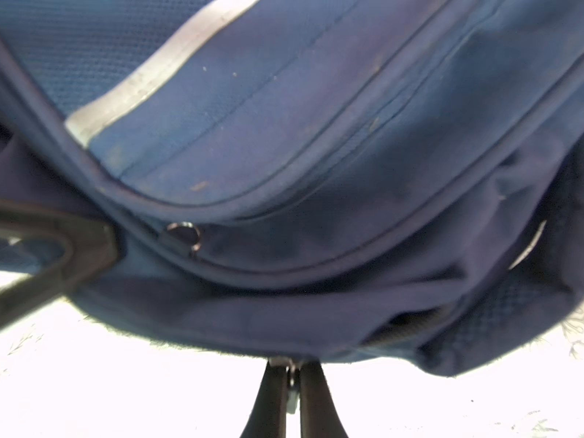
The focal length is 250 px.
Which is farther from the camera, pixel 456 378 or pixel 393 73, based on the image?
pixel 456 378

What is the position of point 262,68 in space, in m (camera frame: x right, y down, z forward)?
(-0.008, -0.039, 0.067)

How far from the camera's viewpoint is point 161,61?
0.07 meters

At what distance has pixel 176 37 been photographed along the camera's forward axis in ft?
0.21

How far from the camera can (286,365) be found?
0.08 m

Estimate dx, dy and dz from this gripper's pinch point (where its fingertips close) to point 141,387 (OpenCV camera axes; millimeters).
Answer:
(-97, 53, 65)

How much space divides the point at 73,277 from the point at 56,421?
15.4cm

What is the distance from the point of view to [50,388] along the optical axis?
0.16 meters

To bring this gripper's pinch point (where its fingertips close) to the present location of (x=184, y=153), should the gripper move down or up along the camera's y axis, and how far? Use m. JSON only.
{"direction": "up", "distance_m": 0.065}

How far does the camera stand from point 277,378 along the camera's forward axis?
73 millimetres

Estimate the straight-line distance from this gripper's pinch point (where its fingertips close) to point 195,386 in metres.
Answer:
0.10

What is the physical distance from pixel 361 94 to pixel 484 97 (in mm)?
35

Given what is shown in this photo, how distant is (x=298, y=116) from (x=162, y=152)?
39 millimetres

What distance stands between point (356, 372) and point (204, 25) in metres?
0.18

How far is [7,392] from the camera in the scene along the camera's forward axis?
163 mm

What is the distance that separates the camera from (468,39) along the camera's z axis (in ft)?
0.23

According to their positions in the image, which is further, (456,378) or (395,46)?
(456,378)

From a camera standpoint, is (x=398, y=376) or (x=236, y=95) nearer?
(x=236, y=95)

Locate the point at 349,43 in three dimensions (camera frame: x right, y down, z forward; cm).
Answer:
(1.6, -4.5, 6.6)

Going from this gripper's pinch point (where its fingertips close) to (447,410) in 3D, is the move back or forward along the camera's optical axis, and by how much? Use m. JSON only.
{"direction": "forward", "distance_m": 0.058}

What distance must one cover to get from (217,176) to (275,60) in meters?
0.03

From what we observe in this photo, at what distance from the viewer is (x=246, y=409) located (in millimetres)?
157

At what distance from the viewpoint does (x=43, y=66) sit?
0.219 feet

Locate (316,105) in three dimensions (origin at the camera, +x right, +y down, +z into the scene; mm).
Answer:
(7, -30, 67)

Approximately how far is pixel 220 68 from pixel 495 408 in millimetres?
225
